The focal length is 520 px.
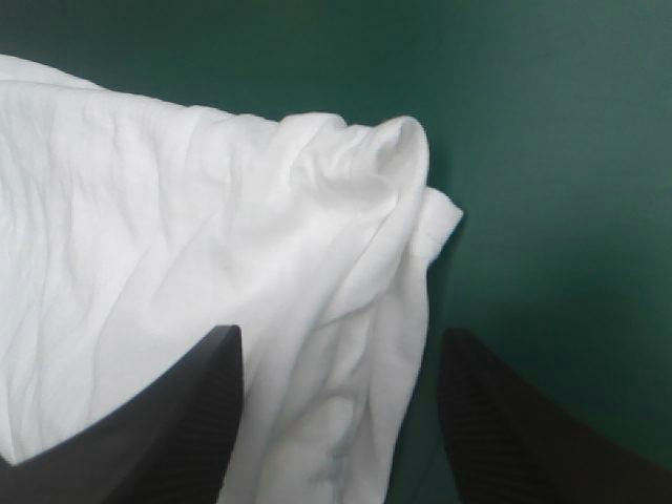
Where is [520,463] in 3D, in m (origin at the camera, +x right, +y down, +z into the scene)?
(0.026, 0.034, 0.074)

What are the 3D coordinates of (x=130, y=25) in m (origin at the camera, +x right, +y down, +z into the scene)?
(-0.091, -0.089, 0.232)

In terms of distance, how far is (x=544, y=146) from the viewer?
152mm

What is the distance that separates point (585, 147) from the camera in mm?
147

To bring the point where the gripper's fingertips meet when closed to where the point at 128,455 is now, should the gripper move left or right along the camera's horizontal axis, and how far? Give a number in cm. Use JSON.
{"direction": "left", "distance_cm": 2.9}

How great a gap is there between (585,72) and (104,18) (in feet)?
0.674

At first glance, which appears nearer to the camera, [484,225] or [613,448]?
[613,448]

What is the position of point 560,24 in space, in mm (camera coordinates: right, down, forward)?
(66, -59, 153)

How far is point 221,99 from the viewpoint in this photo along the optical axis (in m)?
0.206

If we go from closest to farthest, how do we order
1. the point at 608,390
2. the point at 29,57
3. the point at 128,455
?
1. the point at 128,455
2. the point at 608,390
3. the point at 29,57

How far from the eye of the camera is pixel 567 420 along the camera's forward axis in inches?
3.21

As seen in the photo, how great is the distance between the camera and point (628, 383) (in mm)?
137

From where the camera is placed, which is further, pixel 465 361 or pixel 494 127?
pixel 494 127

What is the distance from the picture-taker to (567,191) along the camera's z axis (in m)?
0.148

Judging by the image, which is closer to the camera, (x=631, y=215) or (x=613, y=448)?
(x=613, y=448)

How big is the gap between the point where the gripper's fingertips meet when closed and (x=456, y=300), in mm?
52

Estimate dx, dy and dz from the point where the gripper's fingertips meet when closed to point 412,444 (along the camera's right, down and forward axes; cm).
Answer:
(2.2, 3.5, 3.9)

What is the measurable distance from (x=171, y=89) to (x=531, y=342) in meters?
0.169

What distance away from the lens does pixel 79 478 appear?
0.063m

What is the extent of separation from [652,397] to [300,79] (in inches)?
5.79

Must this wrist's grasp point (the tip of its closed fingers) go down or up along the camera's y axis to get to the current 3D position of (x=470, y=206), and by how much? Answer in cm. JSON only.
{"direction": "up", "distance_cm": 3.9}

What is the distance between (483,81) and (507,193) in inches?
1.42

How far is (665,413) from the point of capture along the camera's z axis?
0.132 metres

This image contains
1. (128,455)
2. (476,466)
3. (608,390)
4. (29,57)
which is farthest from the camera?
(29,57)

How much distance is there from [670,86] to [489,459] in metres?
0.112

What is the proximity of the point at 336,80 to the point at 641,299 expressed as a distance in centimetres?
11.7

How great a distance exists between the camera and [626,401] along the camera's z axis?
0.137 metres
